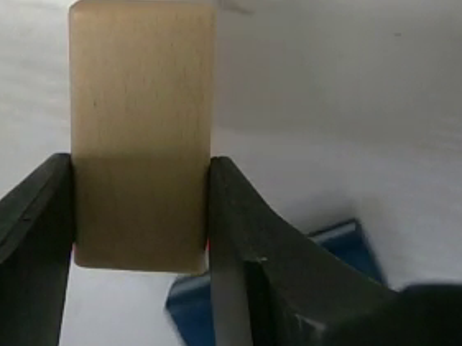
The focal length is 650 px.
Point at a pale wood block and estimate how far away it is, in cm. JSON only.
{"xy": [142, 51], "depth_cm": 13.0}
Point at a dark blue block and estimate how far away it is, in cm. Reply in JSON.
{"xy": [189, 307], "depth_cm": 18.2}
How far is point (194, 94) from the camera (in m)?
0.13
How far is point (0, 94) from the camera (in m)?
0.20
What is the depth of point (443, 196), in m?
0.17
